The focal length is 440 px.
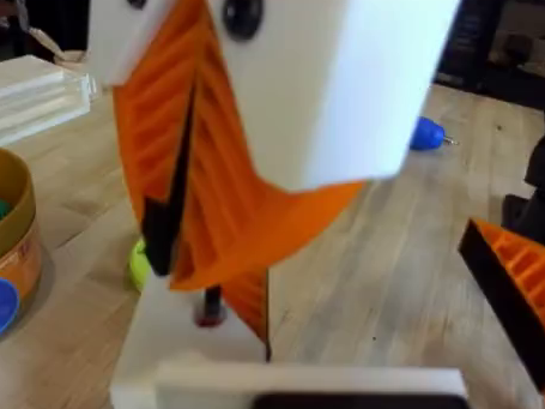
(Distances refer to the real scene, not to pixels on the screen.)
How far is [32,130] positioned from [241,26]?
580mm

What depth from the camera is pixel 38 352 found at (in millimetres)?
308

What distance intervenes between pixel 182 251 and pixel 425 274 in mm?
359

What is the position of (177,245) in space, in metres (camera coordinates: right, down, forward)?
(-0.027, 0.012, 0.122)

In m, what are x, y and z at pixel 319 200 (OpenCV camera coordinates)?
(0.010, -0.001, 0.093)

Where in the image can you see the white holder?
[197,356]

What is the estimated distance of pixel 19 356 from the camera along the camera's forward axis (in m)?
0.30

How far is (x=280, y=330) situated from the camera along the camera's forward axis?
0.35 metres

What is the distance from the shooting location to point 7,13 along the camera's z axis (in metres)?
1.53

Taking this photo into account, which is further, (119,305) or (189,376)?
(119,305)

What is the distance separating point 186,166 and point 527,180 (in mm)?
409

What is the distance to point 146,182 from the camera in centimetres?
12.6

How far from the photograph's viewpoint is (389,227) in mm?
485

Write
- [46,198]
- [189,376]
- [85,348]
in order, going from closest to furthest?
[189,376] → [85,348] → [46,198]

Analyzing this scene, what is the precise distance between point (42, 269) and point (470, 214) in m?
0.46

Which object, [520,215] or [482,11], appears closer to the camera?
[520,215]

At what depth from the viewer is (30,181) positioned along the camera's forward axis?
0.30 metres

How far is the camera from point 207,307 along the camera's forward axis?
0.13 meters
